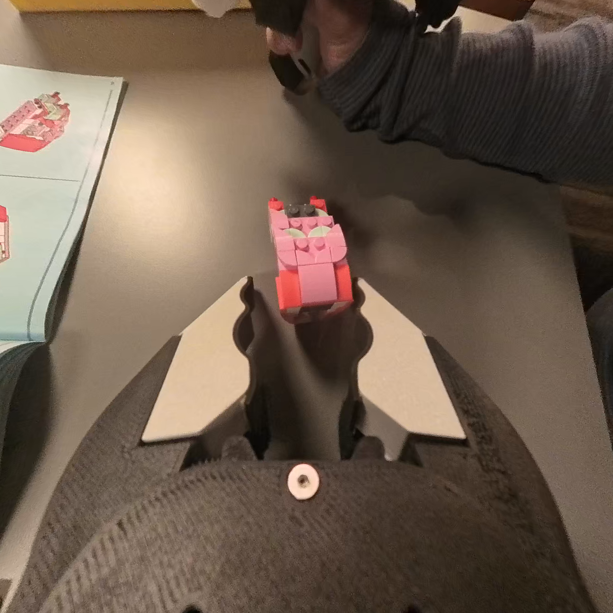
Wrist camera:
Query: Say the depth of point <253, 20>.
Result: 0.235 metres
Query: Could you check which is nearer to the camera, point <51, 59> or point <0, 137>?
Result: Point <0, 137>
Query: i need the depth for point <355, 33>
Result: 0.163 metres
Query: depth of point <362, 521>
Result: 0.045 metres
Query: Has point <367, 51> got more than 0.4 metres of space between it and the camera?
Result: No
